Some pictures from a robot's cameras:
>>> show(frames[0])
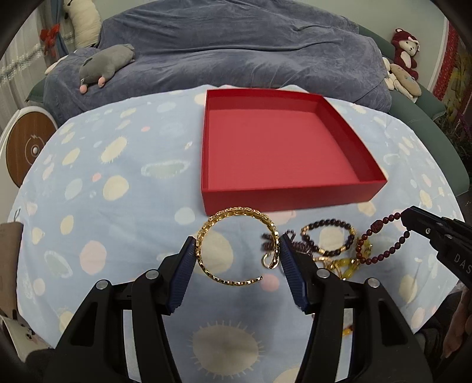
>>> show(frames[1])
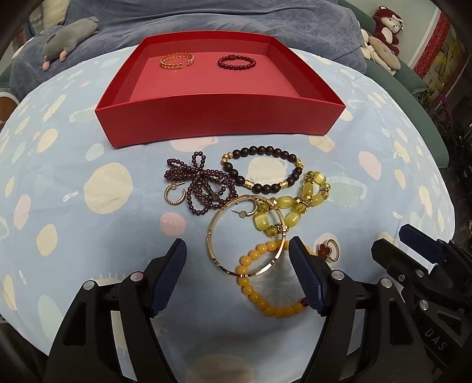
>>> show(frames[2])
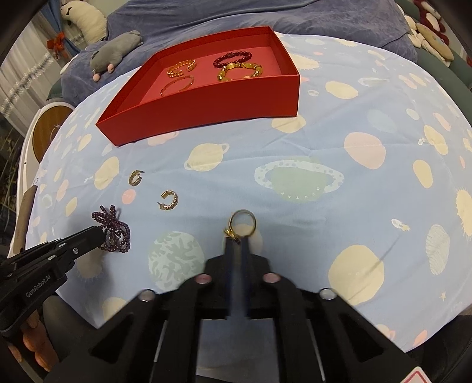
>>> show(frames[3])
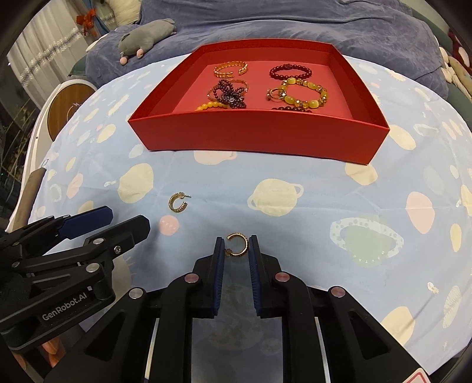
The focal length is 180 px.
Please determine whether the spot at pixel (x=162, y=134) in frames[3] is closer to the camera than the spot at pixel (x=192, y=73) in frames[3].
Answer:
Yes.
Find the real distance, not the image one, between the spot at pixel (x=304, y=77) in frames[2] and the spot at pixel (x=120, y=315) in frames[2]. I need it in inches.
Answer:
~11.7 inches.
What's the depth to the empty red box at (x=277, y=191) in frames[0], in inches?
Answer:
~6.9 inches.
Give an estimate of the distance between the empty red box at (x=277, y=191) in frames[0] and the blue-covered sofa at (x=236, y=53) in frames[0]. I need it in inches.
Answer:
~38.7 inches.
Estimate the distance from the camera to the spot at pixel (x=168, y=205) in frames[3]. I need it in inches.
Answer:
~6.2 inches.
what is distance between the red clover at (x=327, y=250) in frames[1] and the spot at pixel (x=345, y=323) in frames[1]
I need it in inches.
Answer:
~3.5 inches.
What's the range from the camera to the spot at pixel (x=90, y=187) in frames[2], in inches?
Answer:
~7.6 inches.
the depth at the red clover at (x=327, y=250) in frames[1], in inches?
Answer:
~5.0 inches.
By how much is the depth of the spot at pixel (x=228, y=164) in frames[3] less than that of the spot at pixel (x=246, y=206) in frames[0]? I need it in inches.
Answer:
1.0 inches.
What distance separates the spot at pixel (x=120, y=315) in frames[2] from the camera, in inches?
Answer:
~2.0 inches.
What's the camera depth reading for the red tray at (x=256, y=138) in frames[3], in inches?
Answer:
~5.9 inches.
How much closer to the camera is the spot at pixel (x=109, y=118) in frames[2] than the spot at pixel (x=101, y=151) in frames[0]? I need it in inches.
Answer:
4.3 inches.
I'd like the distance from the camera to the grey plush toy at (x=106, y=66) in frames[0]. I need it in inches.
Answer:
~24.0 inches.
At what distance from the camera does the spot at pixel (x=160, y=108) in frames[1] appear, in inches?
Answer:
~4.9 inches.
